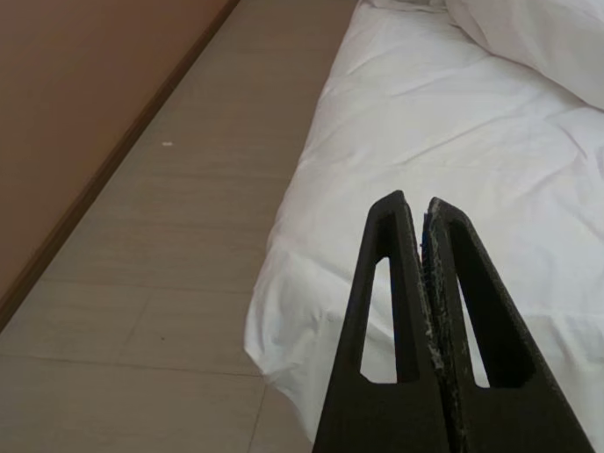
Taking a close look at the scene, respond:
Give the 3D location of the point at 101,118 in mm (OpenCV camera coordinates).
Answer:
(-490, -268, 1498)

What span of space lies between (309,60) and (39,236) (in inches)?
40.37

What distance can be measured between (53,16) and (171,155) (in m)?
0.42

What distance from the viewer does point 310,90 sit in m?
1.77

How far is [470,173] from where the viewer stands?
502mm

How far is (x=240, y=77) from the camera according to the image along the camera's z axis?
6.127 ft

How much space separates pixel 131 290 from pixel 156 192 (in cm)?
31.8

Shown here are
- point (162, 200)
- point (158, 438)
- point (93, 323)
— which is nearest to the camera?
point (158, 438)

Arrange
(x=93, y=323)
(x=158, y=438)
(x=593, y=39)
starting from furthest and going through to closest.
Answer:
(x=93, y=323) → (x=158, y=438) → (x=593, y=39)

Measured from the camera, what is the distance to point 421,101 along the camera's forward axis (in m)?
0.60

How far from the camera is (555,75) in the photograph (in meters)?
0.57

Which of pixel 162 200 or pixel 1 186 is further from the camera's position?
pixel 162 200

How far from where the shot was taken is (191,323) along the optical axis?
1147 millimetres

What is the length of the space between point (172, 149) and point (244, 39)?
2.205ft

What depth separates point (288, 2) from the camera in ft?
7.52

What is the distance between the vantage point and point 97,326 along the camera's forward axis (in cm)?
117.0

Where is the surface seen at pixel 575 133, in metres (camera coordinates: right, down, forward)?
(0.268, -0.091, 0.530)

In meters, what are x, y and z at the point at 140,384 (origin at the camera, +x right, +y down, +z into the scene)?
(-0.285, 0.282, 1.057)

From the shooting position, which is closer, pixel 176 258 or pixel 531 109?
pixel 531 109

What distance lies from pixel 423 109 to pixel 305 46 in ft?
4.91

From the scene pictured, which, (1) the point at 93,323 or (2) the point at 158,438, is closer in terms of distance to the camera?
(2) the point at 158,438

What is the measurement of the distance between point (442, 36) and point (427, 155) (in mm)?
266

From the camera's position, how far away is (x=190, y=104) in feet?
5.81
